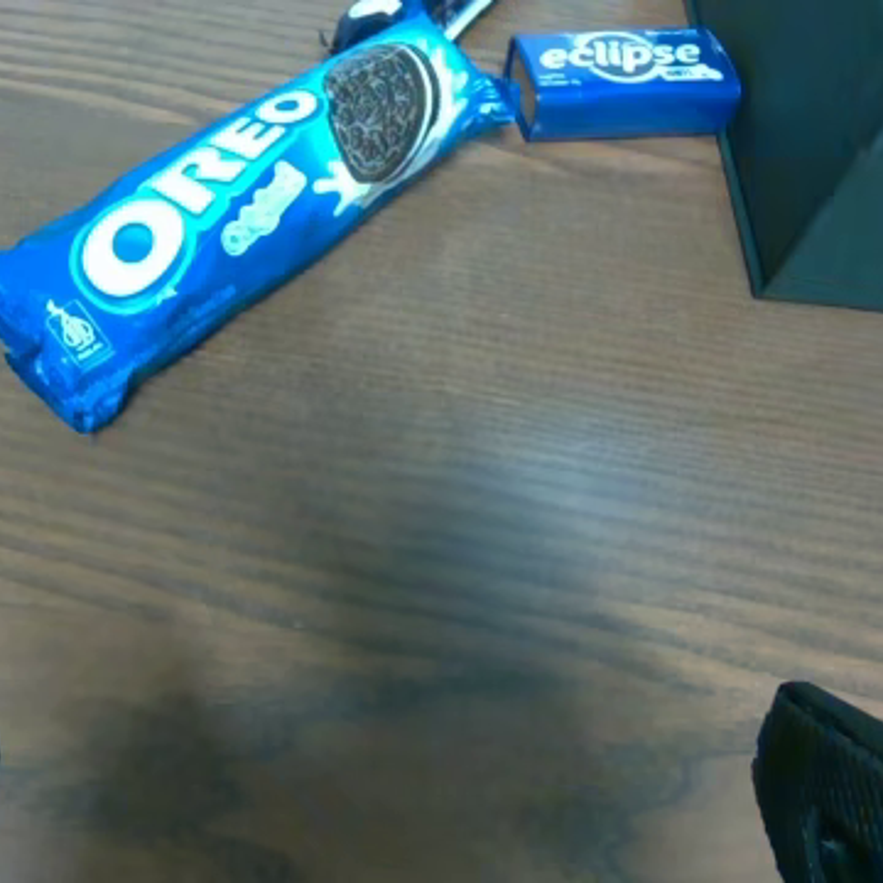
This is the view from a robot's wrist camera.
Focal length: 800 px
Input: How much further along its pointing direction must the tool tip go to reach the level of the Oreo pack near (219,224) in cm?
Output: Around 14.5 centimeters.
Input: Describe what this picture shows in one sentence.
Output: A blue Oreo pack and a small blue Eclipse box lie on a wooden surface near a dark open container, with part of a black gripper at the lower right.
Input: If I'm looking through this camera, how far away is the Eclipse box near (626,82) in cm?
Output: Around 27.8 centimeters.
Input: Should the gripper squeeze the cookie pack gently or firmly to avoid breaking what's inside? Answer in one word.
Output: Gently
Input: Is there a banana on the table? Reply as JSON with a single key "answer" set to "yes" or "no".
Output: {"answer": "no"}
